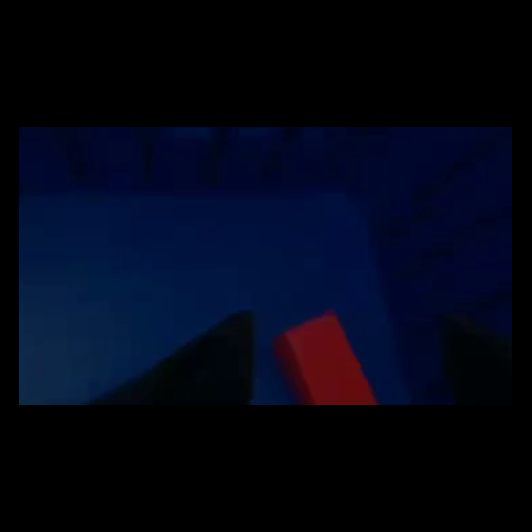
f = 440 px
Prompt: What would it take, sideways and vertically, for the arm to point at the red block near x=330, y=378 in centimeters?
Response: Left 0.0 cm and down 7.1 cm

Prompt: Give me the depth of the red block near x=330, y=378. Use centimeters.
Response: ~20.6 cm

